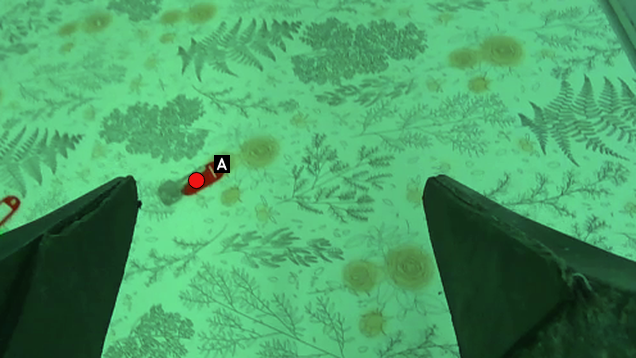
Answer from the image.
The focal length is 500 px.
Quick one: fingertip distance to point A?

Roughly 35.6 cm

